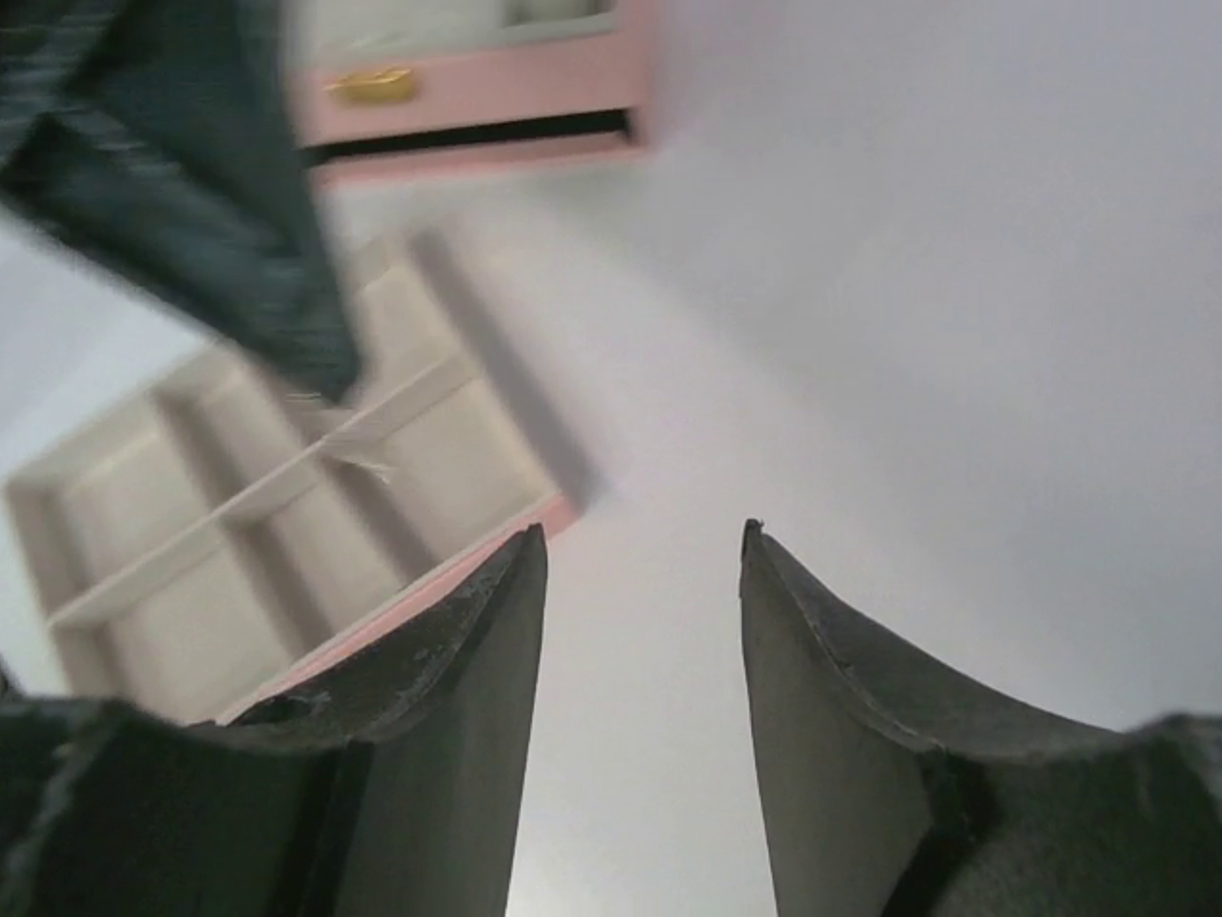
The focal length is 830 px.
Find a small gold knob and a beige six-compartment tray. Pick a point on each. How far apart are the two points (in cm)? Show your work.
Small gold knob: at (387, 85), depth ≈ 36.2 cm
Beige six-compartment tray: at (250, 521), depth ≈ 37.1 cm
Gap across the image ≈ 20.3 cm
Depth gap = 37.1 − 36.2 = 0.9 cm
Straight-line distance = √(gap across the image² + depth gap²) = √(20.3² + 0.9²) = 20.3 cm
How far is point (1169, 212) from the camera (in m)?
0.359
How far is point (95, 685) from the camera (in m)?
0.353
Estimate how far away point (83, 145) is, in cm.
15.9
